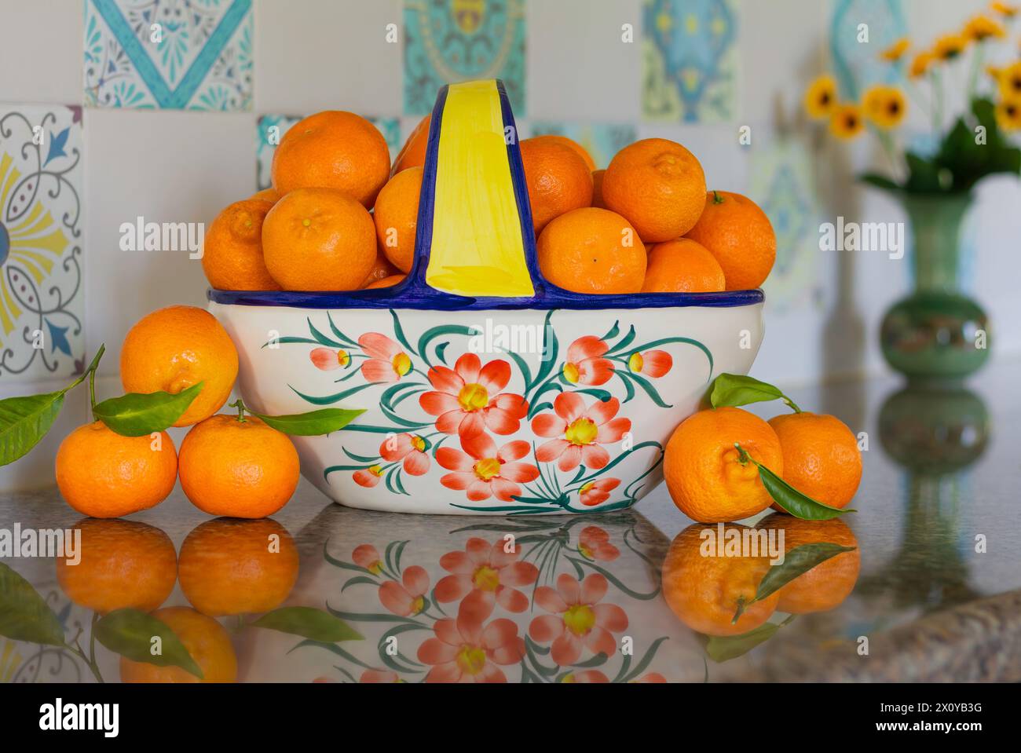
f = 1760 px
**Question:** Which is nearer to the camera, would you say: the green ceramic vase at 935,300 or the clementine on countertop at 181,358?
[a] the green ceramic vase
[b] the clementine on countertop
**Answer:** b

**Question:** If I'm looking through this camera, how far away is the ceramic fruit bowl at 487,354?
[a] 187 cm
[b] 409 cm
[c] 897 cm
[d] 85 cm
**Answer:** d

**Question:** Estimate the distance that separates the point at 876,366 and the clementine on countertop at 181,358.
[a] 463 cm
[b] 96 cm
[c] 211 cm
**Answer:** b

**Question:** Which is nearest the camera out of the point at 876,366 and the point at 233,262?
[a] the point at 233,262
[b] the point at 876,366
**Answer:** a

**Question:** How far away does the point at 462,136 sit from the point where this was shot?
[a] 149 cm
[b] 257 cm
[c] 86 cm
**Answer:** c

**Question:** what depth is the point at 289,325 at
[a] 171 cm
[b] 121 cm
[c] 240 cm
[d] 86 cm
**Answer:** d

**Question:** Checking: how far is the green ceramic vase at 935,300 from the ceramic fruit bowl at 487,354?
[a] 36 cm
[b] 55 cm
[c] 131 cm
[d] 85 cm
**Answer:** d

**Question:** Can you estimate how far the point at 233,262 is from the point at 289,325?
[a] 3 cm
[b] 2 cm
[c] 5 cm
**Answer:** c

